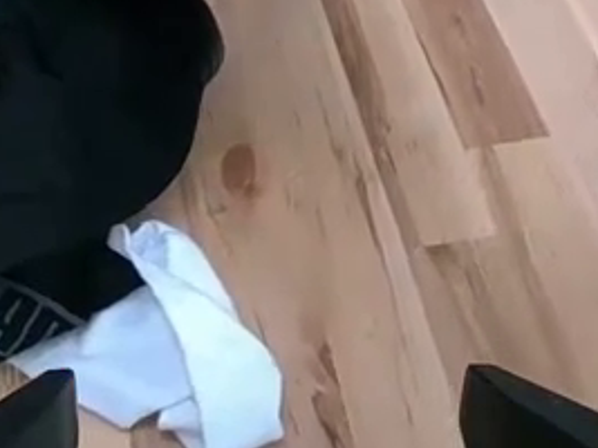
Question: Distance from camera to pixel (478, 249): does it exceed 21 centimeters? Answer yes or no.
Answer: Yes

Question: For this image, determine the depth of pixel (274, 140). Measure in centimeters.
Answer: 37.1 centimeters

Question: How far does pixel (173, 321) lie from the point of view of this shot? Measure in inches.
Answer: 11.1 inches

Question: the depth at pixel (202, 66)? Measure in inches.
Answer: 14.4 inches

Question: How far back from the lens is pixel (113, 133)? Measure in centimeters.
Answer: 31.7 centimeters

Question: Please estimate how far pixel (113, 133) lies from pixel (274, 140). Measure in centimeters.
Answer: 8.8 centimeters

